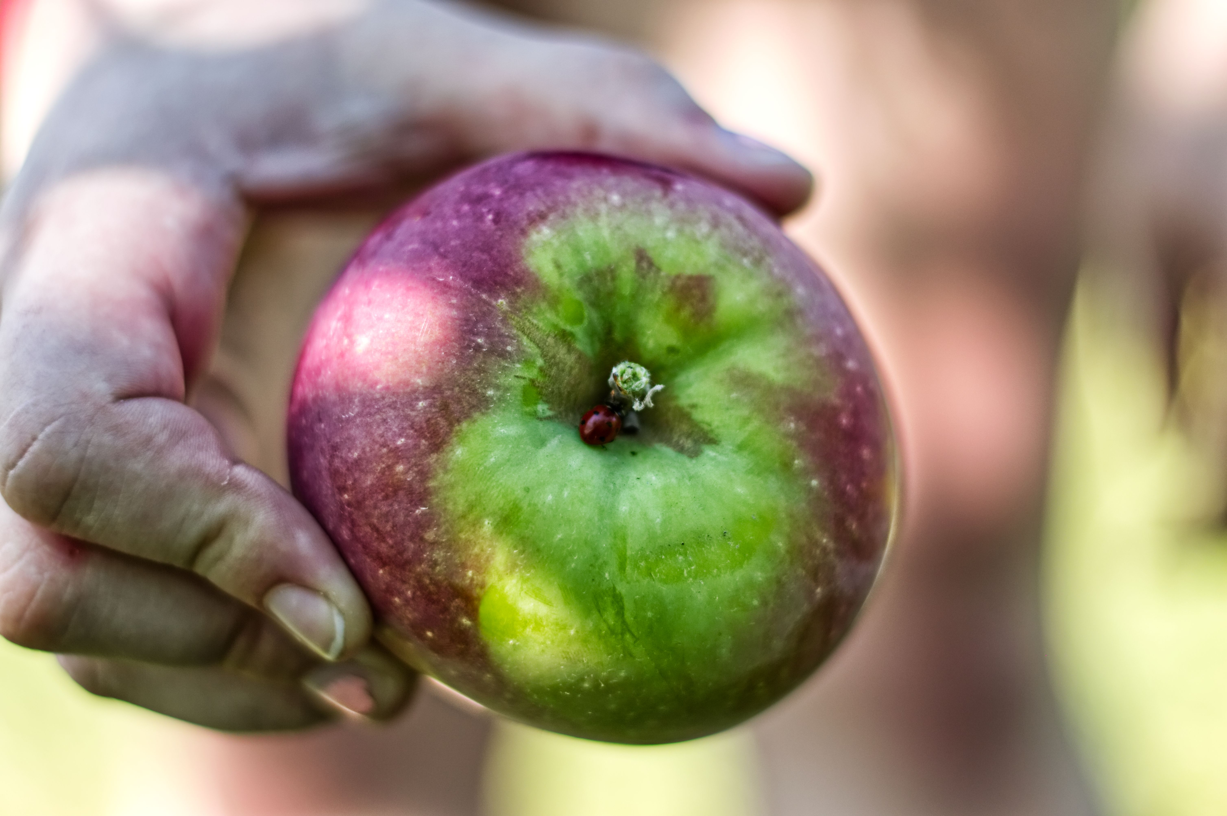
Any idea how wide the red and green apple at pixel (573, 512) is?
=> 75 millimetres
